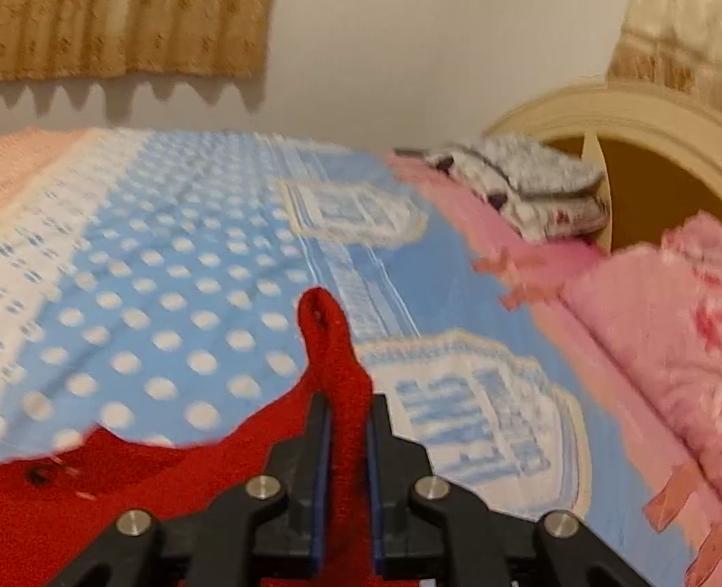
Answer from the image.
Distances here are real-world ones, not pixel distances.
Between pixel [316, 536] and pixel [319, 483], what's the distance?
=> Approximately 13 millimetres
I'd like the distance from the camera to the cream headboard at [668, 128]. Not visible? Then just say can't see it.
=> Approximately 865 millimetres
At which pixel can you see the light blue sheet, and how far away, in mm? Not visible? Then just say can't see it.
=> [197, 272], 553 millimetres
